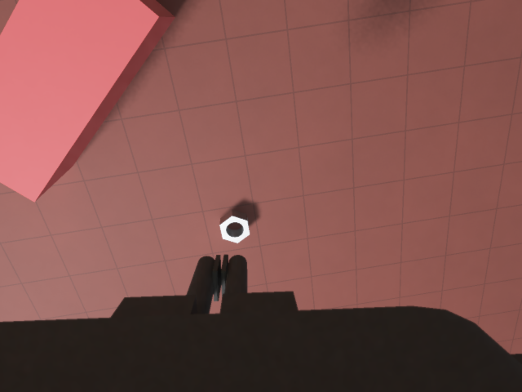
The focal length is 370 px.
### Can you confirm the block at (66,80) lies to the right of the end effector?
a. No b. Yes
a

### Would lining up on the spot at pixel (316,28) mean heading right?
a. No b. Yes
b

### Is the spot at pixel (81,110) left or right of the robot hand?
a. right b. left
b

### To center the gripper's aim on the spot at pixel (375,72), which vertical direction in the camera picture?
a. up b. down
a

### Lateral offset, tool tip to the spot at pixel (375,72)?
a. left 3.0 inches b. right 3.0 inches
b

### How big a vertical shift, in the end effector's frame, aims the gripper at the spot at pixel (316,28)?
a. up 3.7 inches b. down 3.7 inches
a

